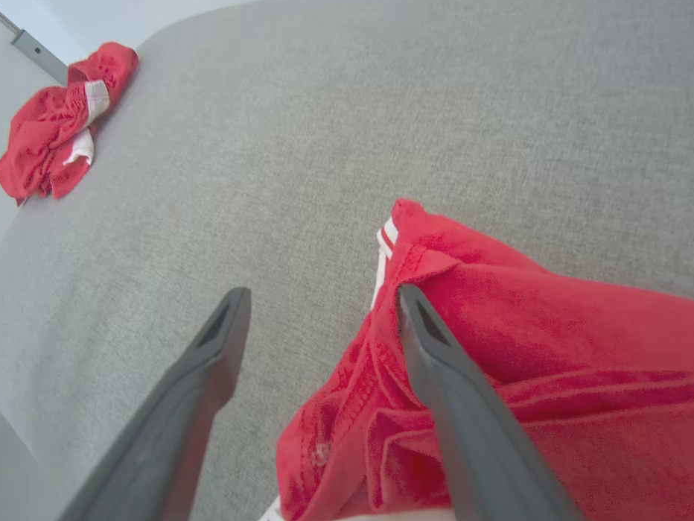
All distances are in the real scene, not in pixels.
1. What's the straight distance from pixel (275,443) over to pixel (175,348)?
8.8 centimetres.
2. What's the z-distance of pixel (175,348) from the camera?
20.5 centimetres.
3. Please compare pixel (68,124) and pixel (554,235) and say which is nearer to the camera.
Pixel (554,235).
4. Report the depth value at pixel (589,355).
10.3 centimetres.
